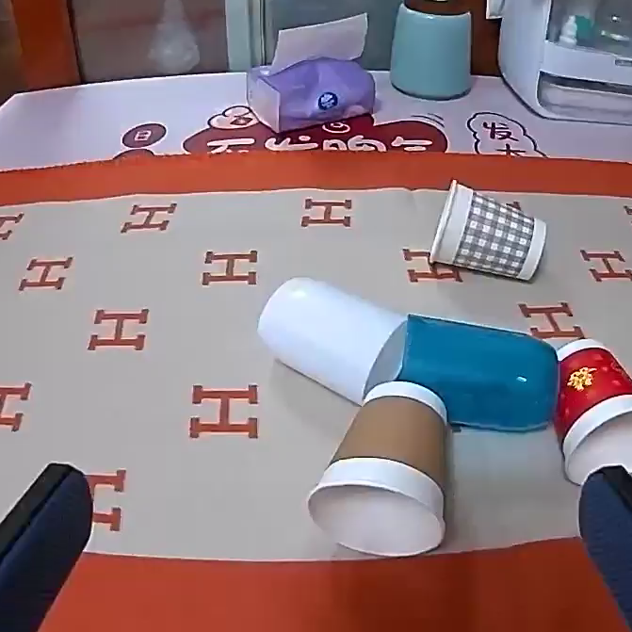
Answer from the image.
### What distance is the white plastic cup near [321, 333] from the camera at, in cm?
37.1cm.

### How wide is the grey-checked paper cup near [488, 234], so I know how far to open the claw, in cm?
6.2cm.

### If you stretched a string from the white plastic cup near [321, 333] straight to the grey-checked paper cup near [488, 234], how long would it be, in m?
0.169m.

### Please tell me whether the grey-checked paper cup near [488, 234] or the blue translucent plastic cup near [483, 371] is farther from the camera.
The grey-checked paper cup.

